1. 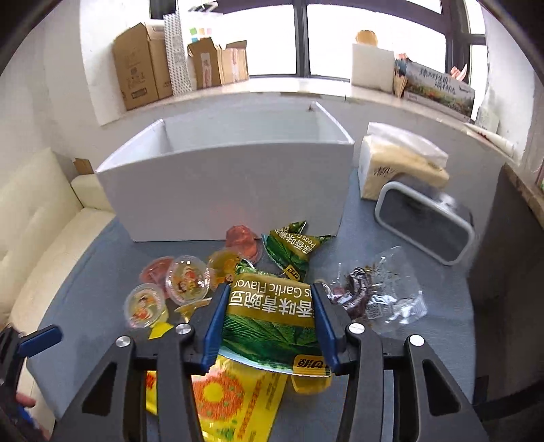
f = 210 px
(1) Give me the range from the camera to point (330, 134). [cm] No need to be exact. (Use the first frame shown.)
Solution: 23
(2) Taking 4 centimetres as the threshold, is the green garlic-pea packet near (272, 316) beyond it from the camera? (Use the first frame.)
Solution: yes
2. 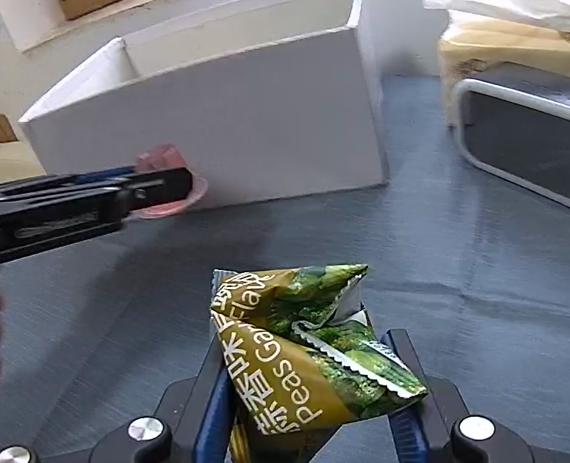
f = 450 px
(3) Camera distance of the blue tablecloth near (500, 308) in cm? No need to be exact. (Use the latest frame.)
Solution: 21
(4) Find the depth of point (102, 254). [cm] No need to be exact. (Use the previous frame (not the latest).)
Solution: 25
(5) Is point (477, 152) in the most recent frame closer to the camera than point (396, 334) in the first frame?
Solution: no
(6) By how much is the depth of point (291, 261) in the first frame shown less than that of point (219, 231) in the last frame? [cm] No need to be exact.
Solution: 13
